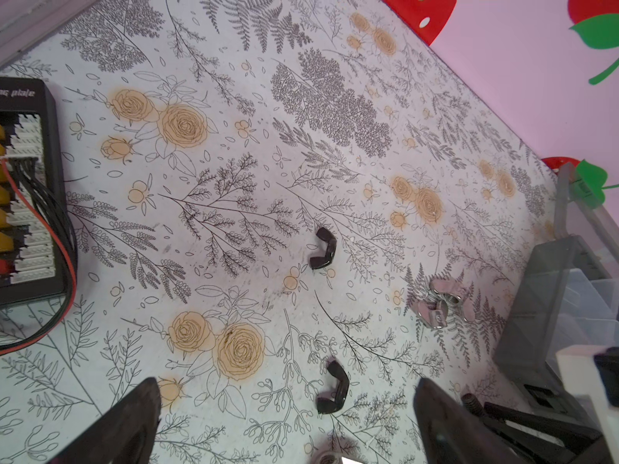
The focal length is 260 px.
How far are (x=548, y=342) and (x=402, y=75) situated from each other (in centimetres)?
33.9

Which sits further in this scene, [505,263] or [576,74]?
[576,74]

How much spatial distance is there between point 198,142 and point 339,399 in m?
0.23

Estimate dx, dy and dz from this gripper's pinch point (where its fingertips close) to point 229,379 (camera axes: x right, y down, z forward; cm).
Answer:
(-5.2, 4.9, 9.6)

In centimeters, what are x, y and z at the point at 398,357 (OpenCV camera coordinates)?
(8.5, 11.5, 25.6)

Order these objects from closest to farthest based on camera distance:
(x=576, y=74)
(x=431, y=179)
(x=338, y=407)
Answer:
(x=338, y=407)
(x=431, y=179)
(x=576, y=74)

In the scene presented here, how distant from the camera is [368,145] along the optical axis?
31.4 cm

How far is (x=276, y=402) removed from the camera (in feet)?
0.65

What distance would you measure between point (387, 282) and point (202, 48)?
0.28 meters

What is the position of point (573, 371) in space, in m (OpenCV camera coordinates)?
(0.185, 0.092, 0.195)

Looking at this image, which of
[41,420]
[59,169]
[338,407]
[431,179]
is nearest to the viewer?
[41,420]

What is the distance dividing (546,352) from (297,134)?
32.1 centimetres

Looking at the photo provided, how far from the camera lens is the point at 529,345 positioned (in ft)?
0.94

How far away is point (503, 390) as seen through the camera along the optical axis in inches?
12.04

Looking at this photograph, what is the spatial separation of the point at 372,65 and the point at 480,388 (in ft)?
1.25

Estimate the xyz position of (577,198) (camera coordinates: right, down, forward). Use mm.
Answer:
(464, -52, 496)

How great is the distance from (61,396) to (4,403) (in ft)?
0.09

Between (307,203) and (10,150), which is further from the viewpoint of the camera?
(307,203)

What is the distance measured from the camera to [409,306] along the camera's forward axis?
0.918ft

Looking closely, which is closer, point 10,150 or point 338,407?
point 10,150

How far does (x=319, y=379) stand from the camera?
0.22 meters

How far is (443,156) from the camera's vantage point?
368mm

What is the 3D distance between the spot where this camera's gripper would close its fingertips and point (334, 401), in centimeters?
14.5

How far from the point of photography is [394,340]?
0.853 feet

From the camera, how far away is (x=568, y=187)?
43.8 centimetres

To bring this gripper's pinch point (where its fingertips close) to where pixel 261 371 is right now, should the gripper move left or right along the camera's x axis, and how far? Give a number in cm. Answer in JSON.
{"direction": "left", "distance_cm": 3.0}

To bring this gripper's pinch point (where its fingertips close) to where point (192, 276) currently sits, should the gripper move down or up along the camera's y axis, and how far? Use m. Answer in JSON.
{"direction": "up", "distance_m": 0.022}
